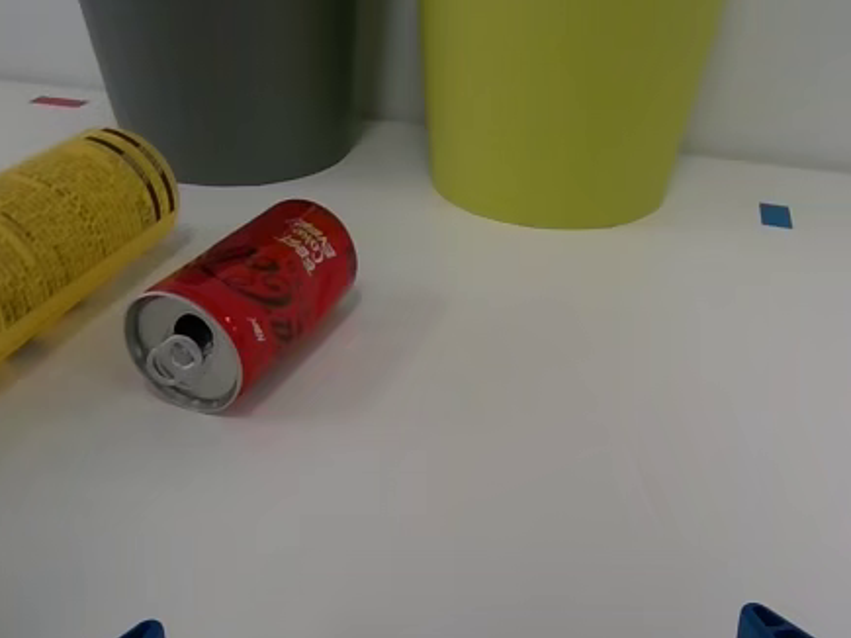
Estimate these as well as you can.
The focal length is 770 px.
Can I get the width of the red can? Round it.
roughly 5cm
From end to end, how long is the red can? Round it.
roughly 11cm
What's the straight distance from the yellow-labelled plastic bottle at x=61, y=243 over to the light green bin at x=572, y=2? Round it.
roughly 27cm
